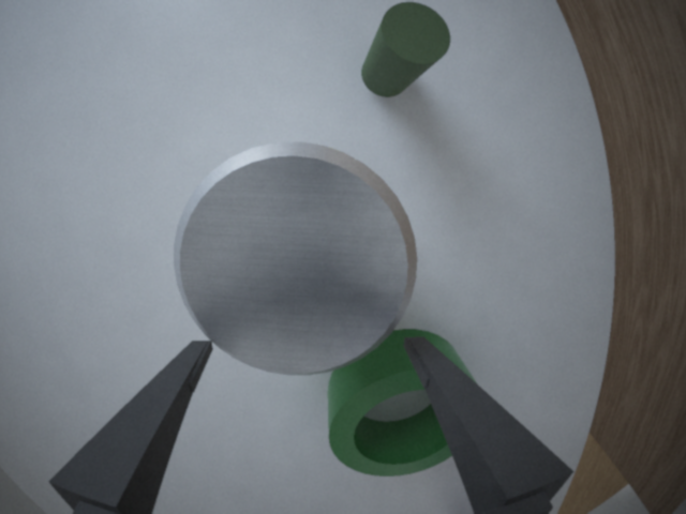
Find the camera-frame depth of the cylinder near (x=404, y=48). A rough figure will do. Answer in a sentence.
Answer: The depth is 11 centimetres.
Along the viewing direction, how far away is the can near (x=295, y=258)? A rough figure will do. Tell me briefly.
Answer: About 9 centimetres from the camera.
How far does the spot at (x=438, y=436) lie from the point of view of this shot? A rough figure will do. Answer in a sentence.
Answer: It's 21 centimetres away.
